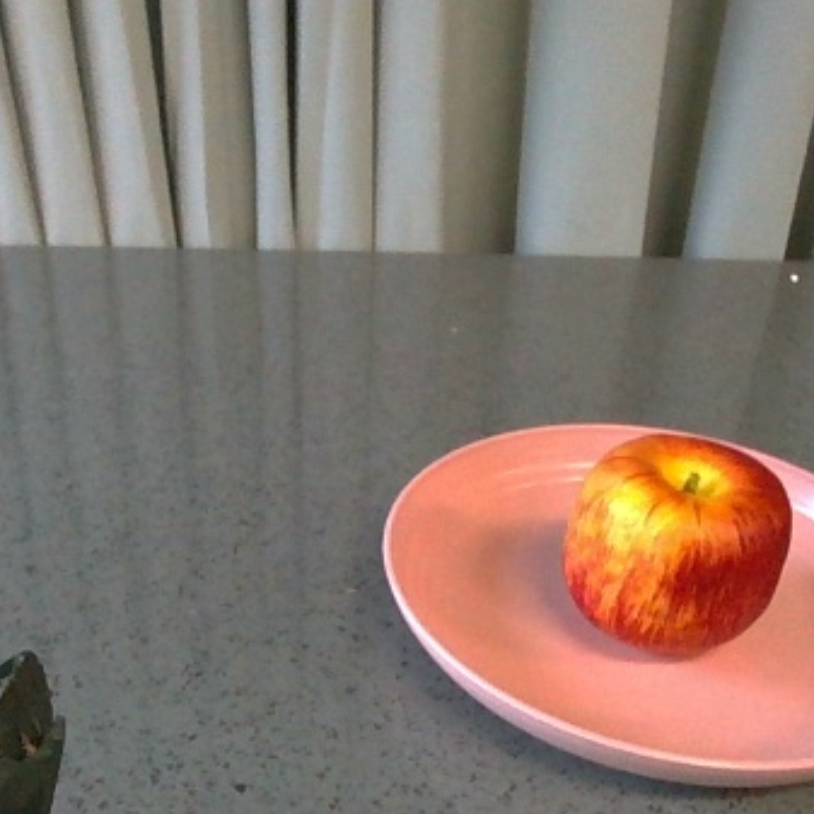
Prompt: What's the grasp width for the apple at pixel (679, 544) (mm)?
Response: 67 millimeters

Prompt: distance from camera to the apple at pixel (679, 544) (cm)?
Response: 29.2 centimeters

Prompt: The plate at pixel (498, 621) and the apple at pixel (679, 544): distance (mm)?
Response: 77 millimeters

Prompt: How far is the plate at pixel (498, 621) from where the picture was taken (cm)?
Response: 34.3 centimeters

